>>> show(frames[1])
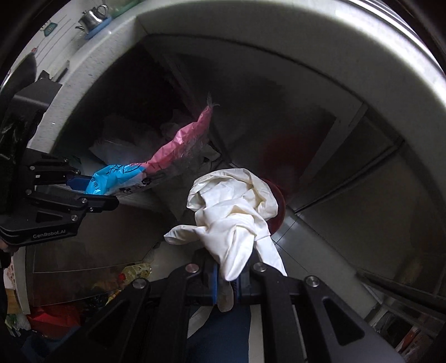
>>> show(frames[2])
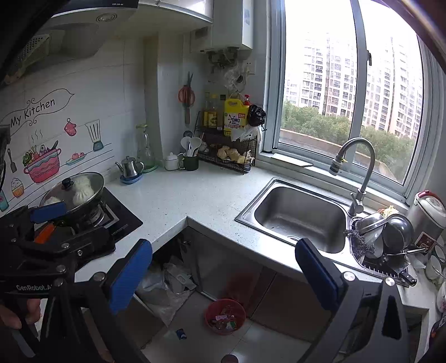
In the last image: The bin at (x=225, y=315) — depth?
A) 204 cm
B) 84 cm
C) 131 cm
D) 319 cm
B
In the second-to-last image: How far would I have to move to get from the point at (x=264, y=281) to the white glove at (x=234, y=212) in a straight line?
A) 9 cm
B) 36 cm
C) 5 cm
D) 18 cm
C
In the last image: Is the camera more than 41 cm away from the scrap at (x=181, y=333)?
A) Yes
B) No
A
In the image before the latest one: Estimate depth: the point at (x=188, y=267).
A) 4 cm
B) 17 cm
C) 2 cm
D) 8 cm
D
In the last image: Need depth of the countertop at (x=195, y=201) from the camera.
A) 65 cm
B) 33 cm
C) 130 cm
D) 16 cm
A
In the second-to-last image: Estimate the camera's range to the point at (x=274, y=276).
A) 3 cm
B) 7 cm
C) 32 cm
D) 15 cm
B
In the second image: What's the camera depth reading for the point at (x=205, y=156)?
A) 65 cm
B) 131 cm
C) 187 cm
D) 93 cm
D
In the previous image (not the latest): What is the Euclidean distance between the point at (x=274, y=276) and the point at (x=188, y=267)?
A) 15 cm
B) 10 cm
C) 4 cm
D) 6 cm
C
